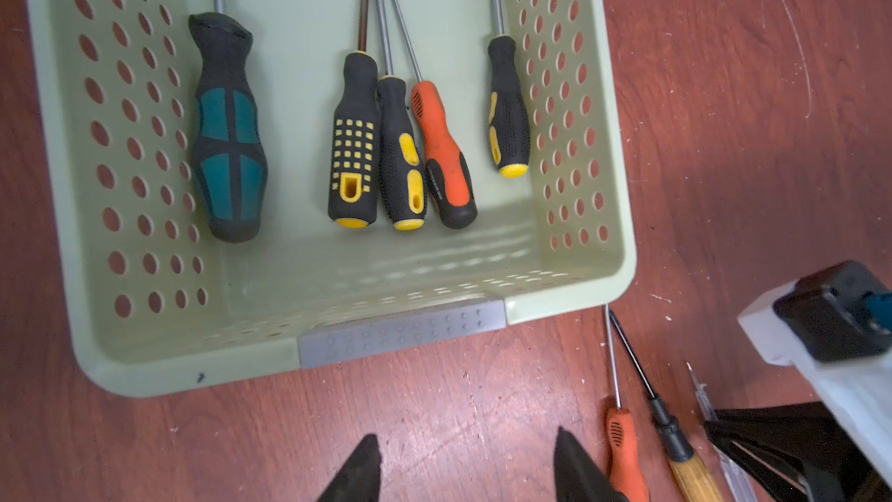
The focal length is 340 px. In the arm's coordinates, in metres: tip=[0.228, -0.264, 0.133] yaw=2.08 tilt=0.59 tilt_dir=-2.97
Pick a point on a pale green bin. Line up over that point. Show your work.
Pale green bin: pixel (202, 364)
Going straight down, the gripper lands at: (426, 353)
Offset right in the image ~ -0.084 m
Offset up in the image ~ 0.016 m, ignoring height (the point only appears below the landing spot because of the viewpoint)
Image right, in the arm's axes = (cos(yaw), sin(yaw)) = (cos(2.08), sin(2.08)) = (-0.487, 0.873)
Image up, in the arm's axes = (-sin(yaw), cos(yaw)) = (-0.873, -0.487)
Move = offset right * image right + offset up * image up = -0.084 * (-0.487, 0.873) + 0.016 * (-0.873, -0.487) = (0.027, -0.081) m
Goal = tip + move = (0.228, -0.264) + (0.027, -0.081) = (0.255, -0.345) m
Distance to move = sqrt(0.027**2 + (-0.081)**2) = 0.085 m
Lined up already (within 0.02 m)? 0.085 >= 0.02, so no
